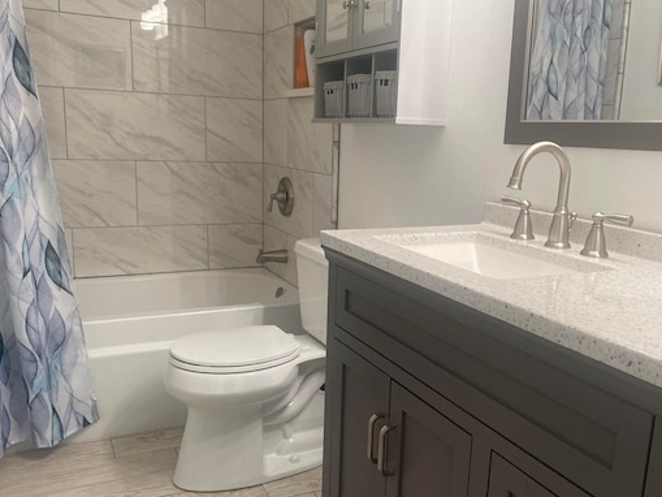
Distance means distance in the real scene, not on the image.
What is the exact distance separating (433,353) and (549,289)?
251 mm

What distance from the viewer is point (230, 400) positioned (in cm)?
206

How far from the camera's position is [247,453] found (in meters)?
2.20

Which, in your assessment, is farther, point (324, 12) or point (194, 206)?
point (194, 206)

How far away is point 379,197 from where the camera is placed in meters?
2.36

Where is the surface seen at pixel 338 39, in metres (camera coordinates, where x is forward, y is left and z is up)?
(2.16, -0.03, 0.68)

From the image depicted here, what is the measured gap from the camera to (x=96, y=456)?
2381 mm

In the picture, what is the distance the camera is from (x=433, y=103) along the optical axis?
6.25 ft

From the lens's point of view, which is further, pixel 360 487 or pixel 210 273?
pixel 210 273

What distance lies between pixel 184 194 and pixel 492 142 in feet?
6.55

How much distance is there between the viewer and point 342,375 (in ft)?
5.03

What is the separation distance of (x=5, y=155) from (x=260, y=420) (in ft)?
3.89

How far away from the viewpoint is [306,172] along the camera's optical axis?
2972mm

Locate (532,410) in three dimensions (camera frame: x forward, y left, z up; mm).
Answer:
(931, -294, -236)

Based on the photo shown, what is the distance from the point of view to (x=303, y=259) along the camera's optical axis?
2.44m

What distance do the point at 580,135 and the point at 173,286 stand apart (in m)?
2.39

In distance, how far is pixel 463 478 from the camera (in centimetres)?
111

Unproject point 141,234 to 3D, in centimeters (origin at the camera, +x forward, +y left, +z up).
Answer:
(331, 95, 7)

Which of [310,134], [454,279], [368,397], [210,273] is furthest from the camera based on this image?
[210,273]

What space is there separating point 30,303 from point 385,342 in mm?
1429

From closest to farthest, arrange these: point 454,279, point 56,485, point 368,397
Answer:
point 454,279 → point 368,397 → point 56,485

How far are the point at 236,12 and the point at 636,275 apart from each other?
269 centimetres

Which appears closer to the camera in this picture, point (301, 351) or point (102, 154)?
point (301, 351)
